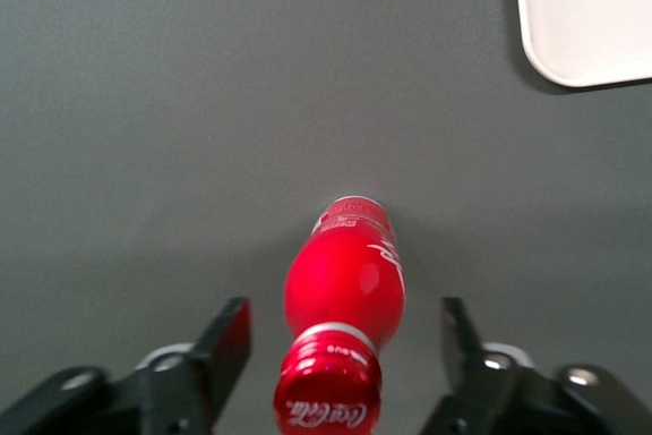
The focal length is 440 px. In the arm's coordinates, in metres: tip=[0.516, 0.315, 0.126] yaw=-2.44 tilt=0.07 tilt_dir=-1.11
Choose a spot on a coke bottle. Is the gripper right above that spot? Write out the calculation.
Coke bottle: at (343, 309)
Where the gripper would land: (339, 313)
Error right in the picture ≈ 0.002 m
Error up in the picture ≈ 0.006 m
Picture right, in the arm's axes = (cos(yaw), sin(yaw)) = (cos(-2.44), sin(-2.44)) = (-0.764, -0.645)
Picture up, in the arm's axes = (-sin(yaw), cos(yaw)) = (0.645, -0.764)
Move = error right × picture right + error up × picture up = 0.002 × (-0.764, -0.645) + 0.006 × (0.645, -0.764) = (0.002, -0.006) m
Goal = tip + move = (0.516, 0.315) + (0.002, -0.006) = (0.518, 0.309) m
Distance to move = √(0.002² + (-0.006)²) = 0.006 m
Lined up (within 0.02 m)? 0.006 < 0.02, so yes
